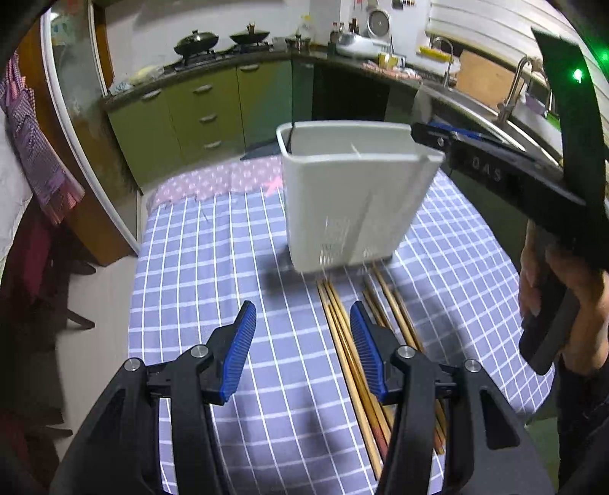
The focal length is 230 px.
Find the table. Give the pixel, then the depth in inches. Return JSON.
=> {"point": [198, 267], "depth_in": 11.2}
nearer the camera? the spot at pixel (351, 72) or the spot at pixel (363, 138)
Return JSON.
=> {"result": "spot at pixel (363, 138)"}
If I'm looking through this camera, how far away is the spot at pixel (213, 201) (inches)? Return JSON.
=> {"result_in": 14.1}
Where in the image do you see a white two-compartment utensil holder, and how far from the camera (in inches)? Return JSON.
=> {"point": [350, 198], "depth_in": 7.5}
